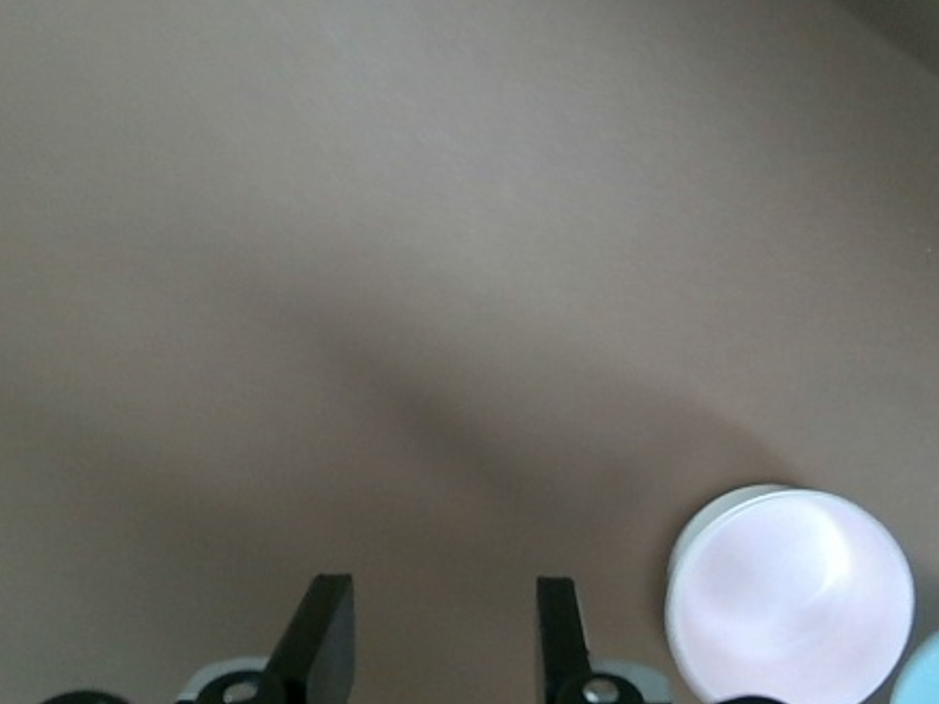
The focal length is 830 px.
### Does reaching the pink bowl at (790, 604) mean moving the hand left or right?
right

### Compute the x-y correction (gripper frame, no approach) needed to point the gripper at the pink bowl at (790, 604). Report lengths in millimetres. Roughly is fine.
right: 164 mm, down: 116 mm

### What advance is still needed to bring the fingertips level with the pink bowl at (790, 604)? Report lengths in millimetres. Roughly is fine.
about 260 mm

